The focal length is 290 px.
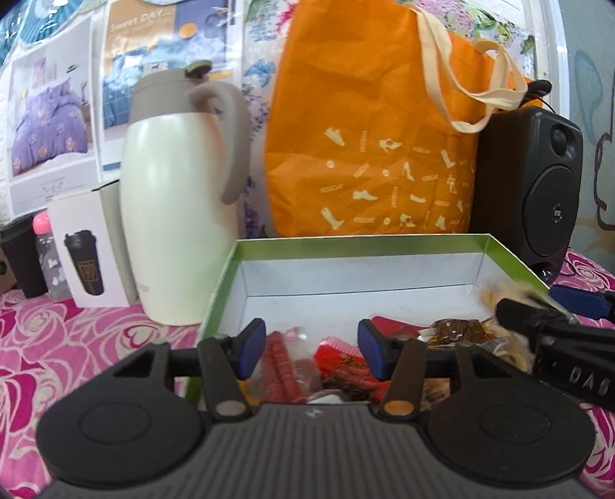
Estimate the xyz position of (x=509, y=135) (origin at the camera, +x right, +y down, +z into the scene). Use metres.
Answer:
(0.233, -0.145, 0.266)

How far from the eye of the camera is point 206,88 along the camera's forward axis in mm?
209

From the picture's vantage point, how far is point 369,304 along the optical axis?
0.972 ft

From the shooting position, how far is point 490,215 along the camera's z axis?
0.327 m

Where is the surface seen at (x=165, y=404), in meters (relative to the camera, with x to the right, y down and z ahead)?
(-0.036, 0.036, 0.055)

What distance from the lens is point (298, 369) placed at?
17.3 cm

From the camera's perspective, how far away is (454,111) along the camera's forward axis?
269 millimetres

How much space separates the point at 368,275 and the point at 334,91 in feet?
0.631

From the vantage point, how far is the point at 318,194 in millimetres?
284

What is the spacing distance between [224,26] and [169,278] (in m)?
0.309

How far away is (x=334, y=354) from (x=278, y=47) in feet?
1.111

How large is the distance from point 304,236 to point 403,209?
0.398 feet

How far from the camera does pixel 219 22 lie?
0.831 feet

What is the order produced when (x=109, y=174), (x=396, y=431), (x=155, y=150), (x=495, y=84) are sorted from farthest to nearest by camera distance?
(x=109, y=174) > (x=495, y=84) > (x=155, y=150) > (x=396, y=431)

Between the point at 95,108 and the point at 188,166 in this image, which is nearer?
the point at 188,166

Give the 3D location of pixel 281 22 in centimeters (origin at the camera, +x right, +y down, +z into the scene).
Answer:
(-4.4, -28.7, 26.3)

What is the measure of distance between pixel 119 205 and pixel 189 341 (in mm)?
177

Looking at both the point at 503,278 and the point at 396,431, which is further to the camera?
the point at 503,278

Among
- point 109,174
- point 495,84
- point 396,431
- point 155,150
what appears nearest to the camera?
point 396,431

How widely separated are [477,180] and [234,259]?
0.340 metres

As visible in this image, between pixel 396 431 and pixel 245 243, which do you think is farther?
pixel 245 243

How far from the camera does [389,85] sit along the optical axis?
0.261 meters

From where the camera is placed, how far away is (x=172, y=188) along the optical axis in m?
0.233
